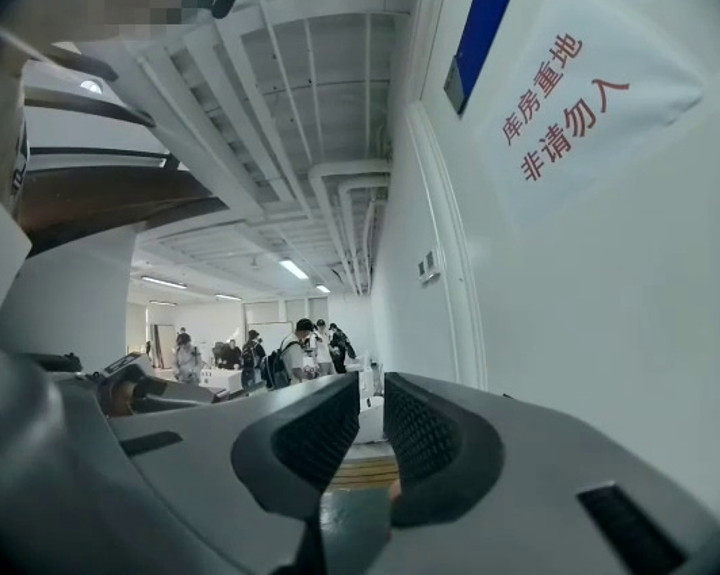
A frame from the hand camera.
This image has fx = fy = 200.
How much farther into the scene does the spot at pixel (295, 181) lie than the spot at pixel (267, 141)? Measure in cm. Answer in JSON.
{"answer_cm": 27.8}
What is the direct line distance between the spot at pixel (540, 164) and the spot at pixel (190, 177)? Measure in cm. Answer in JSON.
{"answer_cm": 176.5}
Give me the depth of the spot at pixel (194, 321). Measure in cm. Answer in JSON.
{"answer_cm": 380.4}
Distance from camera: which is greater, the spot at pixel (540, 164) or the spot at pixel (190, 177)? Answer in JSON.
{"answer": "spot at pixel (190, 177)"}
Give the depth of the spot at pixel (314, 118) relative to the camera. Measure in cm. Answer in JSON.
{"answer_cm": 105.1}
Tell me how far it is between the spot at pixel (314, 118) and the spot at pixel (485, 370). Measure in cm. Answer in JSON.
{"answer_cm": 153.3}
